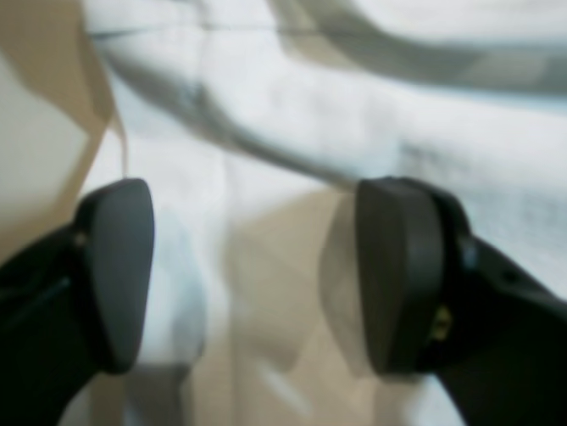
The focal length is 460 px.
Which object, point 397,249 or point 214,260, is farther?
point 214,260

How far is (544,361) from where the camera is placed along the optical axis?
6.7 cm

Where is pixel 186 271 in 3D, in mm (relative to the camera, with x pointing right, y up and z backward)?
(-25, -15, -118)

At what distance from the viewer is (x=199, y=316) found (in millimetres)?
116

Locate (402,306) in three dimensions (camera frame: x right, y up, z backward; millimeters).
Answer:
(21, -17, -83)

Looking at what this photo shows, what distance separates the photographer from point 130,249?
0.326 feet

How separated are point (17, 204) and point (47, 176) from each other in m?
0.01

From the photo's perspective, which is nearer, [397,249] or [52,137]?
[397,249]

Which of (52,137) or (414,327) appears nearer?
(414,327)

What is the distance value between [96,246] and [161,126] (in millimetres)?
50

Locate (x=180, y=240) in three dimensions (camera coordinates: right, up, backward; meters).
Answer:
(-0.027, -0.007, -0.118)

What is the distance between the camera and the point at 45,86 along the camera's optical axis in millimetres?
140

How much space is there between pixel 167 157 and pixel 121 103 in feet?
0.07

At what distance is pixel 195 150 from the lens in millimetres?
123

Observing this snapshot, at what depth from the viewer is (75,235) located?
0.271 ft

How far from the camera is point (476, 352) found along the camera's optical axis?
3.18 inches

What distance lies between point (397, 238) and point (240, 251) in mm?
46

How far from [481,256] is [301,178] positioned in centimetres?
5.0

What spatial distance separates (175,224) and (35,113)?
0.201 feet

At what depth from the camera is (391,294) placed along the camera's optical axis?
0.09 metres

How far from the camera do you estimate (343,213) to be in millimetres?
118
